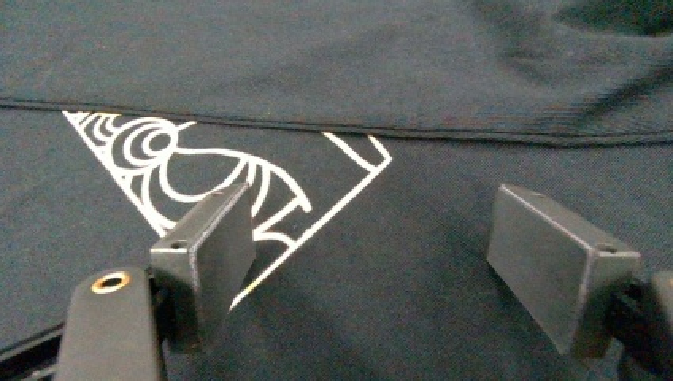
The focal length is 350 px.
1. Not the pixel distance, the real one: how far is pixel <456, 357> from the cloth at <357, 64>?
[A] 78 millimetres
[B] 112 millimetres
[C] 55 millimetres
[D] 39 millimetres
[B] 112 millimetres
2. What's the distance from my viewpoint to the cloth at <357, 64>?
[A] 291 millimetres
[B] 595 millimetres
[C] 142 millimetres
[C] 142 millimetres
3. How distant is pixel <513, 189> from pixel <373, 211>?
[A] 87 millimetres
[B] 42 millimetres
[B] 42 millimetres
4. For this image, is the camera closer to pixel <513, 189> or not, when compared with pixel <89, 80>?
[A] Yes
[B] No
[A] Yes
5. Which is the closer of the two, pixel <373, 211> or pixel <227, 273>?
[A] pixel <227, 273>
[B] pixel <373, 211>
[A] pixel <227, 273>
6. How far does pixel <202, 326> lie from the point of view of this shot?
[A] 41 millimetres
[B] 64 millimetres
[B] 64 millimetres
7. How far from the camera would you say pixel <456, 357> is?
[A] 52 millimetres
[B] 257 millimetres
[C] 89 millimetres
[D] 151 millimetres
[C] 89 millimetres
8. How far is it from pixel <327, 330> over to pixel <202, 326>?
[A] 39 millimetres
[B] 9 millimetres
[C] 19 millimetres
[A] 39 millimetres
